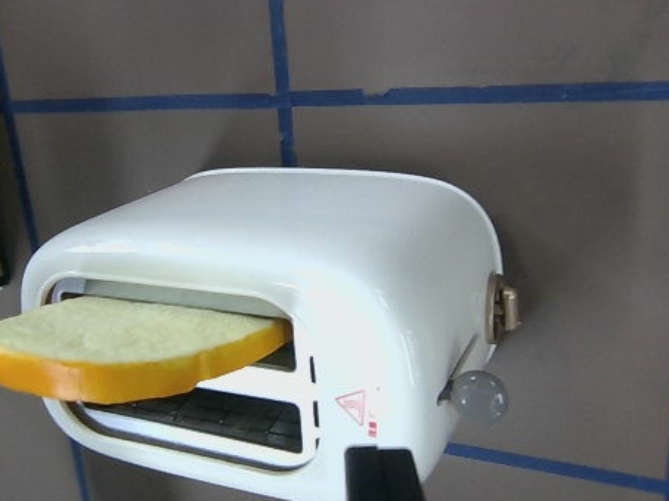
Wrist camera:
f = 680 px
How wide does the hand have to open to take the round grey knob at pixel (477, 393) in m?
Maybe 0.024 m.
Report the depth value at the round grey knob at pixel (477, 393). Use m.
About 0.289 m from the camera.
